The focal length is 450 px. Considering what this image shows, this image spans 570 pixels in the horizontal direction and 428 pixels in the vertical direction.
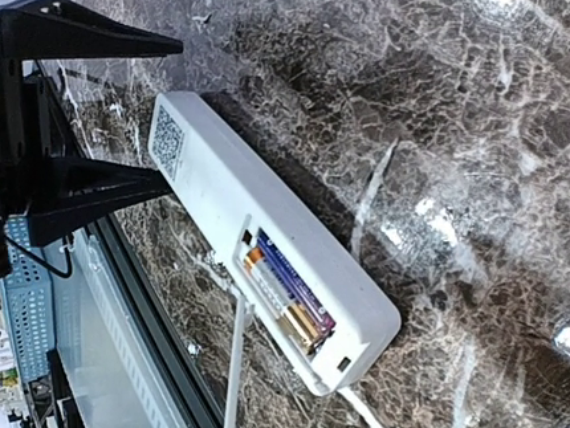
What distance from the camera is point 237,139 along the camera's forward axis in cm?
17.8

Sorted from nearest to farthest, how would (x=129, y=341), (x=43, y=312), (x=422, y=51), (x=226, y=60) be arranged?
(x=422, y=51) < (x=226, y=60) < (x=129, y=341) < (x=43, y=312)

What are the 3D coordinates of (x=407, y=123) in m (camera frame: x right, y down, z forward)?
(0.035, -0.025, 0.124)

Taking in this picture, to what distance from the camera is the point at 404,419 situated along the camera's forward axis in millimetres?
134

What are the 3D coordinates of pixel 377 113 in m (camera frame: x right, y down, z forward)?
(0.028, -0.030, 0.132)

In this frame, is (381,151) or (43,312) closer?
(381,151)

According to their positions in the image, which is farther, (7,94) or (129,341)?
(129,341)

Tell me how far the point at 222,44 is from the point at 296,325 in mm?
126

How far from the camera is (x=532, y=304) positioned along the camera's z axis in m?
0.099

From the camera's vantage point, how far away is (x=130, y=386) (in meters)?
0.366

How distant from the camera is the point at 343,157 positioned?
14.5 centimetres

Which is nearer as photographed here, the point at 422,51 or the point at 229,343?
the point at 422,51

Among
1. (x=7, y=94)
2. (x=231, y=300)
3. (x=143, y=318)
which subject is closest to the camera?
(x=7, y=94)

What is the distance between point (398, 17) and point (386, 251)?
69 millimetres

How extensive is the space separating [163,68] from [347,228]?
154mm

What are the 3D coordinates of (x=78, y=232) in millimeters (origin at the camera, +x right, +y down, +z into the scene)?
(-215, 18, 441)

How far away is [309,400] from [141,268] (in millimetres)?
181

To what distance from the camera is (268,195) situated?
15.6 cm

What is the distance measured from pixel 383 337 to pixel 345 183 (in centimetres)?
5.0

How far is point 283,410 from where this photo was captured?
0.618ft

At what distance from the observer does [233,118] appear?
0.630 feet

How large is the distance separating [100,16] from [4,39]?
0.163 feet

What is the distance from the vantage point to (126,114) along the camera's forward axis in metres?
0.296
